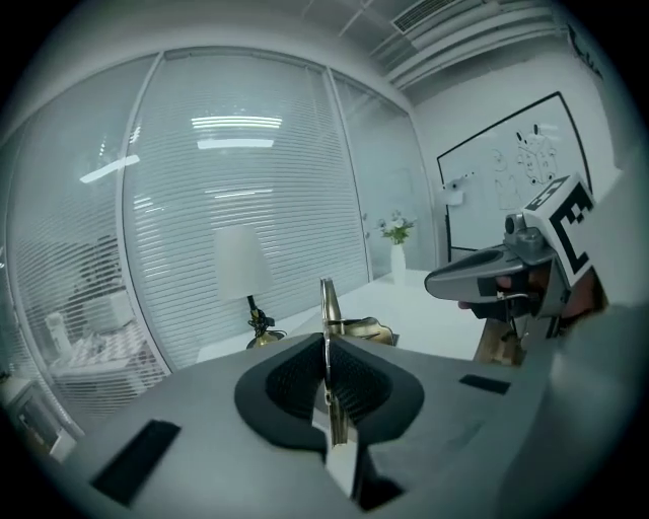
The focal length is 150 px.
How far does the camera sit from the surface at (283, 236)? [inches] Roughly 25.1 inches.
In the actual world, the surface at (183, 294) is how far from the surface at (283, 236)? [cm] That's roughly 45.7 centimetres.
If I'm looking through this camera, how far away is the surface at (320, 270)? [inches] Somewhere near 29.1 inches.
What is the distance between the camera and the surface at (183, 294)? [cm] Depth: 43.7 centimetres.
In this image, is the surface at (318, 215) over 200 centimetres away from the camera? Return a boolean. false
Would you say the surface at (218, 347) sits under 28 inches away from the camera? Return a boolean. true
